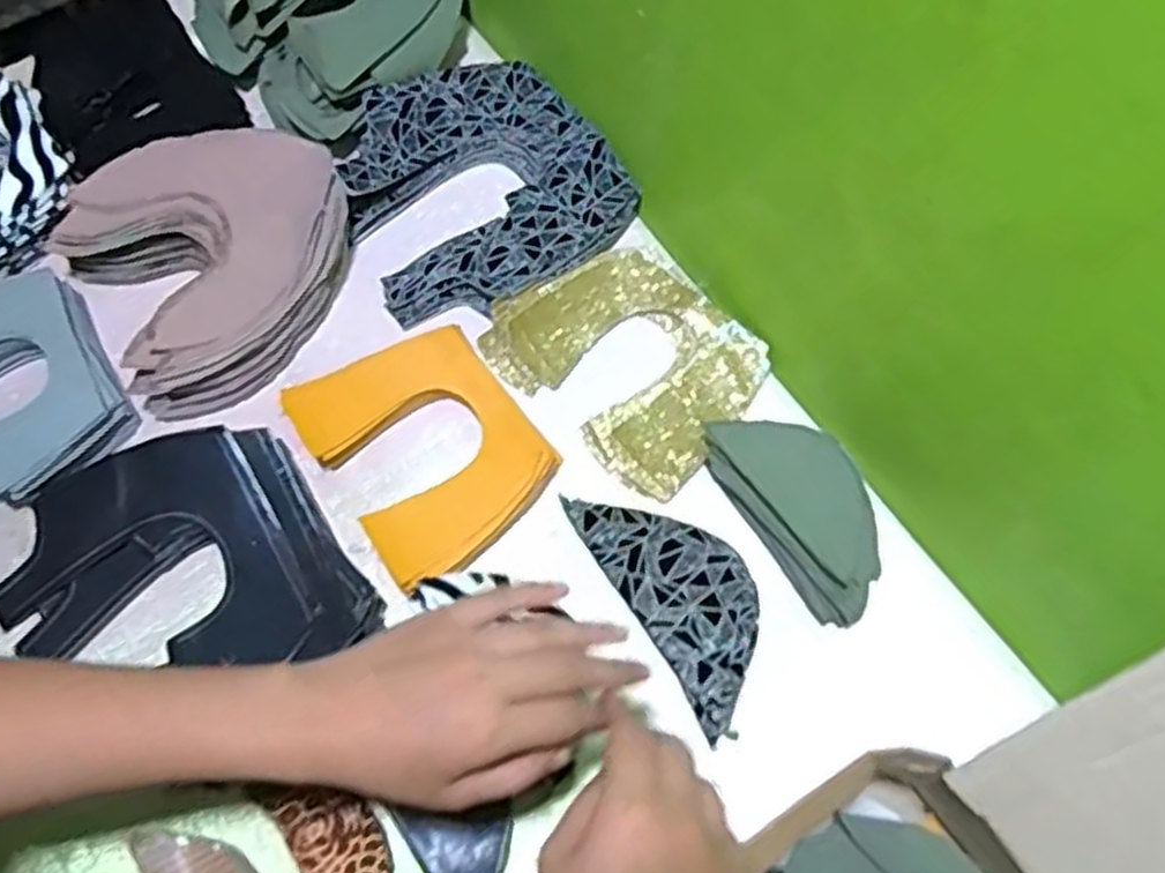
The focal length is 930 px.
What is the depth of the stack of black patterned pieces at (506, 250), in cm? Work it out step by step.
Endpoints: (356, 235), (598, 130)
True span ≈ 18.7 cm
Span in the image = √((598 − 356)² + (235 − 130)²) = 264 px
Depth = focal length × true span ÷ span in the image = 930 × 18.7 ÷ 264 = 65.9 cm
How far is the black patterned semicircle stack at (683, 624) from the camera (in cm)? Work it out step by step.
Endpoints: (580, 499), (731, 737)
True span ≈ 16.7 cm
Span in the image = √((731 − 580)² + (737 − 499)²) = 282 px
Depth = focal length × true span ÷ span in the image = 930 × 16.7 ÷ 282 = 55.1 cm
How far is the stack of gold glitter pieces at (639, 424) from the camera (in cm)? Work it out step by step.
Endpoints: (499, 303), (699, 467)
True span ≈ 17.3 cm
Span in the image = √((699 − 499)² + (467 − 303)²) = 259 px
Depth = focal length × true span ÷ span in the image = 930 × 17.3 ÷ 259 = 62.1 cm
